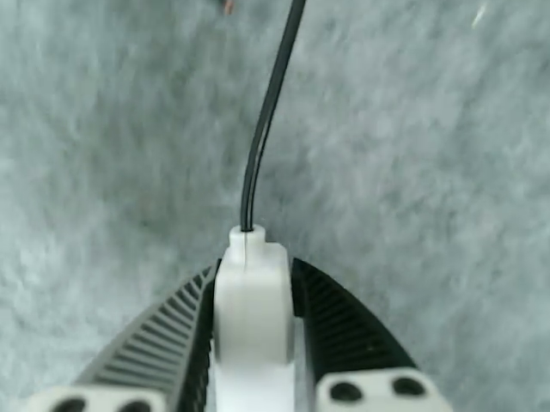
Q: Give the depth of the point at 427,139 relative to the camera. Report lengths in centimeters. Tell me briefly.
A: The camera is separated from the point at 427,139 by 10.8 cm.
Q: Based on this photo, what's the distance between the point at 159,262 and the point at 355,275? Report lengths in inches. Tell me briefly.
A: The point at 159,262 and the point at 355,275 are 2.5 in apart.
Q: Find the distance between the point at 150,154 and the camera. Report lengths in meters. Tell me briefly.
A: The z-distance from the camera to the point at 150,154 is 0.112 m.
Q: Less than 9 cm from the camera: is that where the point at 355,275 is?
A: Nope.
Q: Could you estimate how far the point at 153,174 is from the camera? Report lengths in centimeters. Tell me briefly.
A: Measured from the camera, the point at 153,174 is 11.4 cm away.
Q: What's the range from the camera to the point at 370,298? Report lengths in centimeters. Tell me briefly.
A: From where the picture was taken, the point at 370,298 is about 13.1 cm away.
